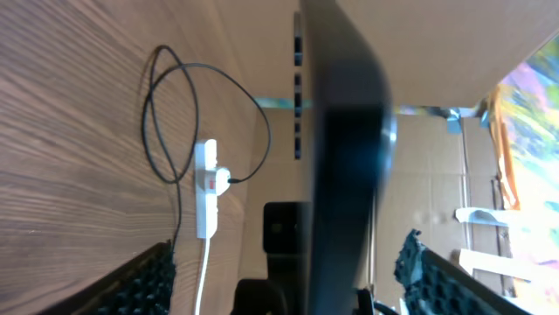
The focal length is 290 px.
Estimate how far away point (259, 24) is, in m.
0.674
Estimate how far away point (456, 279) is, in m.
0.073
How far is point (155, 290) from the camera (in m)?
0.088
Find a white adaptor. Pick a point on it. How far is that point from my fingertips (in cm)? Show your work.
Where the fingertips would meet: at (277, 258), depth ≈ 9.5 cm
White adaptor: at (212, 176), depth ≈ 54.1 cm
Forward = object depth - fingertip depth = 54.1 - 9.5 = 44.6 cm
Right of the fingertips ≈ -12.8 cm
Down from the fingertips ≈ 0.1 cm
Straight-line distance = √(forward² + right² + down²) = √(44.6² + (-12.8)² + 0.1²) = 46.4 cm
